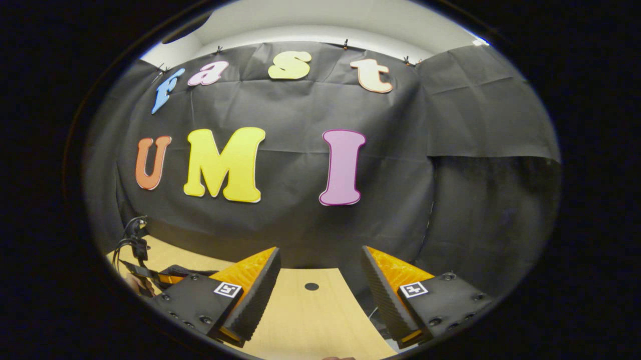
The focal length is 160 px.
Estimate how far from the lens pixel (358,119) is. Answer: About 59.3cm.
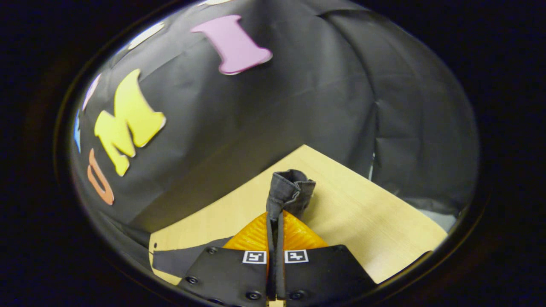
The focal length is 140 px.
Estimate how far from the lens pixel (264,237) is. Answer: About 8.8cm.
